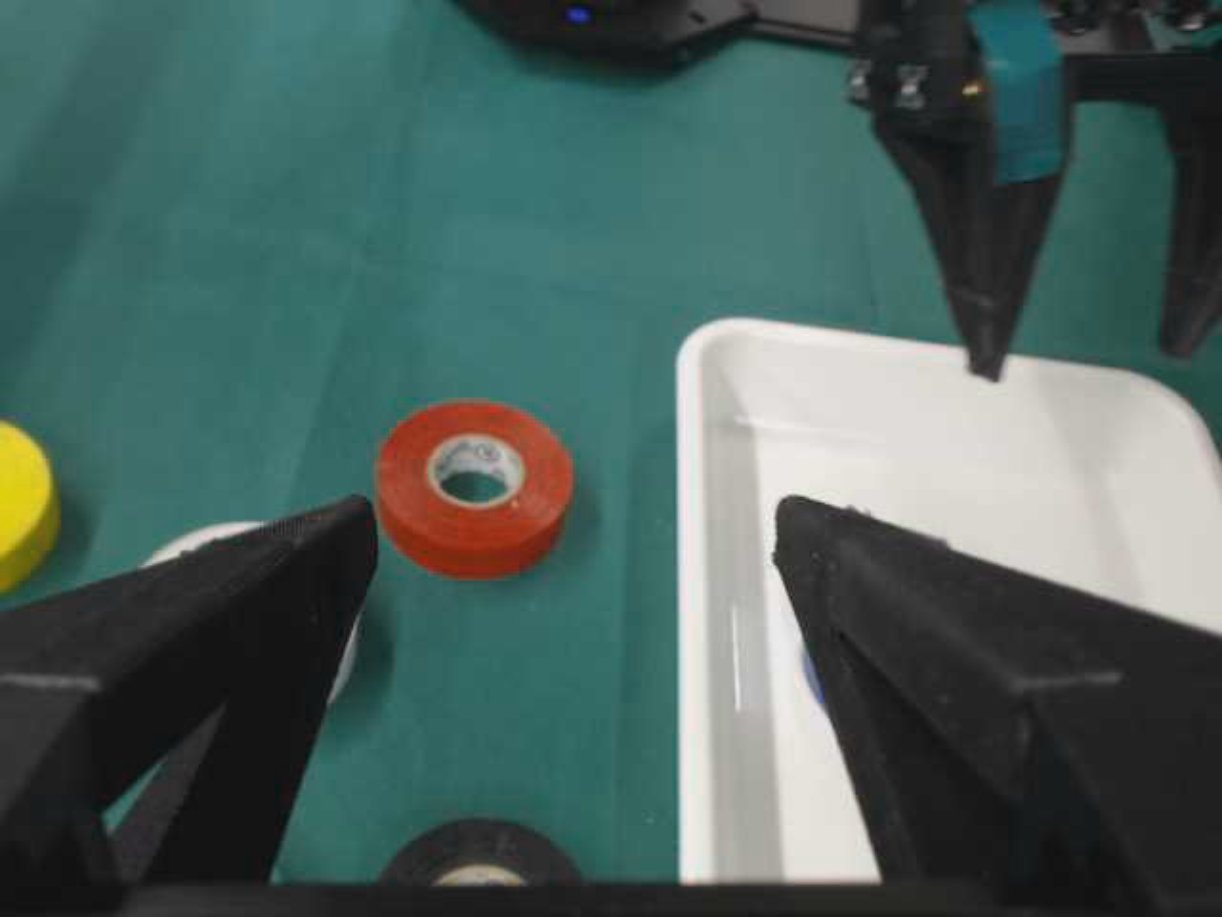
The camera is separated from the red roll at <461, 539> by 43.5 cm.
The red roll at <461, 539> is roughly 7.1 cm across.
